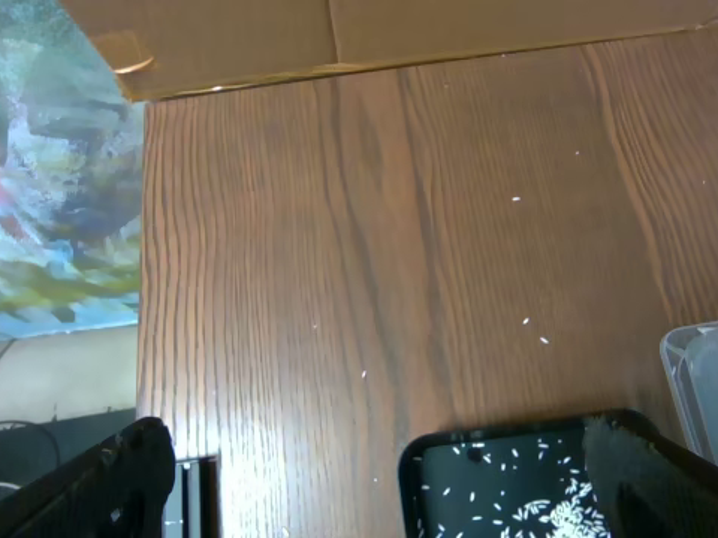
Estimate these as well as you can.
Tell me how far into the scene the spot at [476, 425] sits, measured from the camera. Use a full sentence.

The camera's distance to the spot at [476, 425] comes out to 15 inches.

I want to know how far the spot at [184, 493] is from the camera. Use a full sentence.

The distance between the lens and the spot at [184, 493] is 14 inches.

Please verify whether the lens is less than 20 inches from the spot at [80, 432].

No.

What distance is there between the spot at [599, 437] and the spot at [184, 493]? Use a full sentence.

The direct distance between the spot at [599, 437] and the spot at [184, 493] works out to 14 inches.

